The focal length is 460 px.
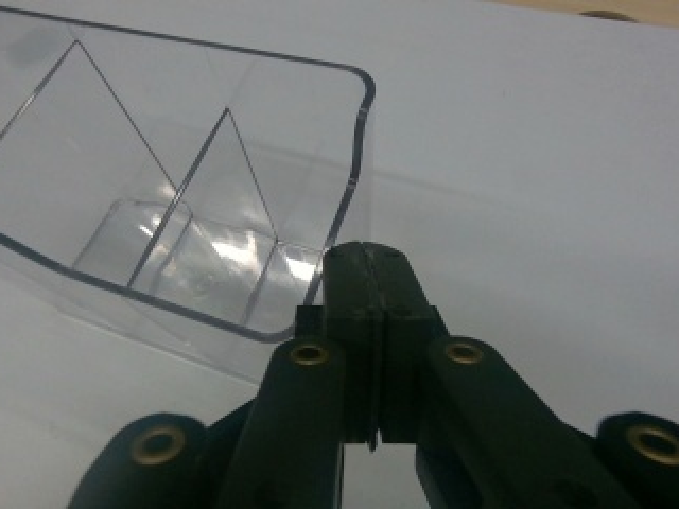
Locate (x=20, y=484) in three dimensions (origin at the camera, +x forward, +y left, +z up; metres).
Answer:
(0.164, 0.118, -0.085)

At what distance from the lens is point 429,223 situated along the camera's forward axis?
0.654ft

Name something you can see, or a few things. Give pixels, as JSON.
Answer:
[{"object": "clear plastic organizer", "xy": [134, 181]}]

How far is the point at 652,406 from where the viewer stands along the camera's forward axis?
162 millimetres

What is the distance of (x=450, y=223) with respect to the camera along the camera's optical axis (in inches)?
7.81

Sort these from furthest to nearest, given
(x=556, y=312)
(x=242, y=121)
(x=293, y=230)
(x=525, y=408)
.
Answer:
1. (x=293, y=230)
2. (x=556, y=312)
3. (x=242, y=121)
4. (x=525, y=408)

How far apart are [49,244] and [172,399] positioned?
0.10m

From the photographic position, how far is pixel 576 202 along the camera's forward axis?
0.20 meters

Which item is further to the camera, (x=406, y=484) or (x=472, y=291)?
(x=472, y=291)

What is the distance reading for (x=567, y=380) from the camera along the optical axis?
6.60 inches

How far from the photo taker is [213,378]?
177 mm

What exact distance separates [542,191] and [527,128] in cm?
3.5

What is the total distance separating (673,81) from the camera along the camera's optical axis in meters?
0.22

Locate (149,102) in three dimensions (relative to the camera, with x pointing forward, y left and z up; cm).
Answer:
(13.9, 5.8, 4.7)

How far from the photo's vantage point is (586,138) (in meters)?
0.21

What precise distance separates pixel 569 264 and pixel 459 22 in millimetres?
148

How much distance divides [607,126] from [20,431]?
0.28 m

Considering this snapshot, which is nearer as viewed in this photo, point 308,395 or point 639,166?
point 308,395
